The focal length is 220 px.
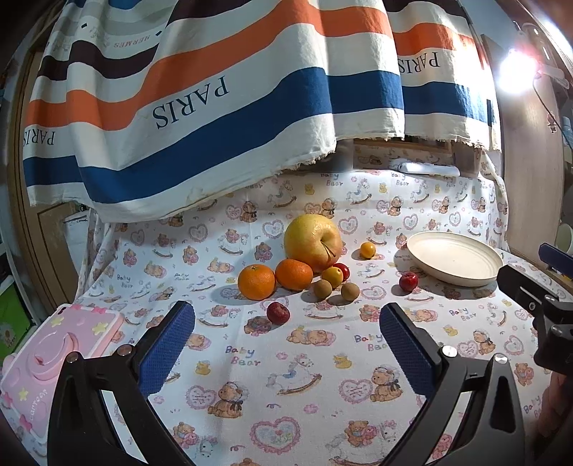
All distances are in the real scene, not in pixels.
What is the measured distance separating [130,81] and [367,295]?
52.1 centimetres

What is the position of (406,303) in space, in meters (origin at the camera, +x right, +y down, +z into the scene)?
(0.153, 0.081, 0.240)

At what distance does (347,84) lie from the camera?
0.27m

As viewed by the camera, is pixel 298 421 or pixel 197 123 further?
pixel 197 123

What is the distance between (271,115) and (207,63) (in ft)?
0.48

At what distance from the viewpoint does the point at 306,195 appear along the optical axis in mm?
353

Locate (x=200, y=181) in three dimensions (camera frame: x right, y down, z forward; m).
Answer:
(-0.118, -0.079, 0.281)

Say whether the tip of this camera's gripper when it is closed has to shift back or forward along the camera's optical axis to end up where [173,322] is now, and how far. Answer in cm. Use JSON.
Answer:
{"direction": "back", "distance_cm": 4.7}

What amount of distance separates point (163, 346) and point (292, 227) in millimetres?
257

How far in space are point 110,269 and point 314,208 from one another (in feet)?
1.38

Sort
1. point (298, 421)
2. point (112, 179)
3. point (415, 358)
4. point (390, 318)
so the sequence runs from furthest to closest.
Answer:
point (112, 179) > point (298, 421) > point (390, 318) > point (415, 358)

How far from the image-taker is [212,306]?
0.884 ft

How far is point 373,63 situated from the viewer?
9.15 inches

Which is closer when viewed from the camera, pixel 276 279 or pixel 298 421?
pixel 298 421

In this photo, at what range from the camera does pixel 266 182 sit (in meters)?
0.34

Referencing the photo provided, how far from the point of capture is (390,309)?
94mm

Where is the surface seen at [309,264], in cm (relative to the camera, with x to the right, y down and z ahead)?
(3.4, 3.5, 30.3)

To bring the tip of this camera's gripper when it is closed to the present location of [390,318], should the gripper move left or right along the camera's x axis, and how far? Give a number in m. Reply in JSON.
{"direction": "right", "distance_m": 0.051}

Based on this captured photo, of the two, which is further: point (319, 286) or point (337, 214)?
point (337, 214)

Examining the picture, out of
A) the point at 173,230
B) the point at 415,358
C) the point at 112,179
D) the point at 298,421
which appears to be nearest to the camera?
the point at 415,358

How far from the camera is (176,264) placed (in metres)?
0.36

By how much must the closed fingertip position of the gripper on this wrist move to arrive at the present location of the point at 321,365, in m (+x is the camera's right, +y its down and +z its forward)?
(0.033, 0.080, 0.045)

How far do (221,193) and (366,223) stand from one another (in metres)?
0.25

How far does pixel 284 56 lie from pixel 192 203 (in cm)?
23.1

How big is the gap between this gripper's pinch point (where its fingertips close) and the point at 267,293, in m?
0.15

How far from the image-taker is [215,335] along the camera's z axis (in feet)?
0.72

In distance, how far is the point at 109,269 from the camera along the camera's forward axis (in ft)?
1.12
